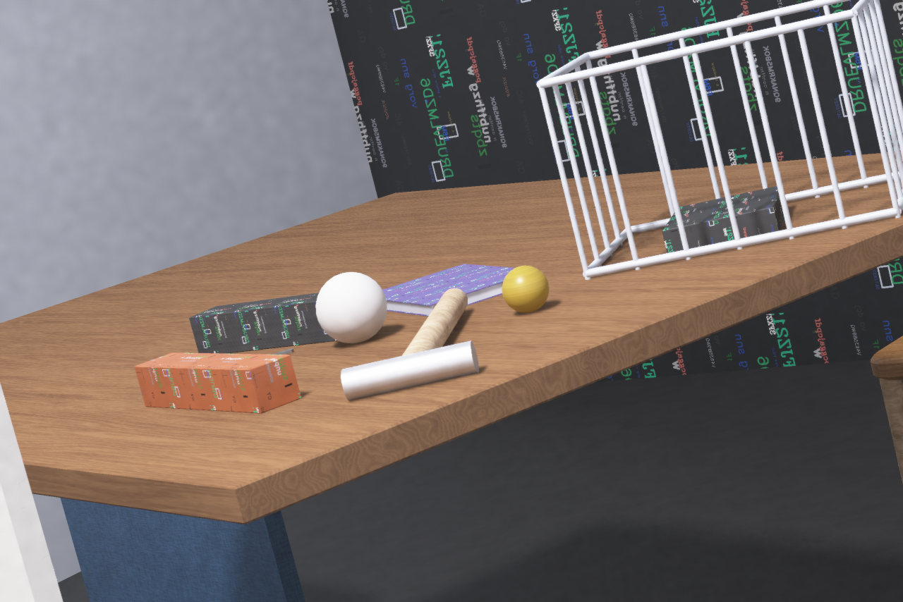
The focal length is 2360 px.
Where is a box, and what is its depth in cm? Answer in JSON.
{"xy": [219, 382], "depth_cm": 202.7}
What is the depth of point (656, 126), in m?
2.188
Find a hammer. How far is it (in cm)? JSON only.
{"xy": [418, 356], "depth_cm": 192.4}
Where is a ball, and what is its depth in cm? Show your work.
Location: (525, 289)
Opposite edges: (502, 289), (548, 289)
Size in pixels = 548 − 502 = 46 px
True size ≈ 4.1 cm
Depth = focal length × true size ÷ size in pixels = 2360 × 4.1 ÷ 46 = 210.3 cm
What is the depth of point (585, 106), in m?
2.365
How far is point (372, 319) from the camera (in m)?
2.183
